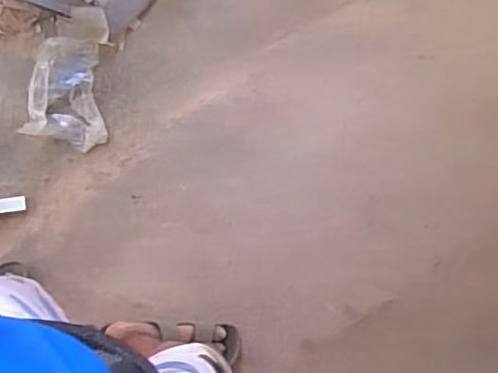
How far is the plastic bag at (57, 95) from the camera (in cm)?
150.6
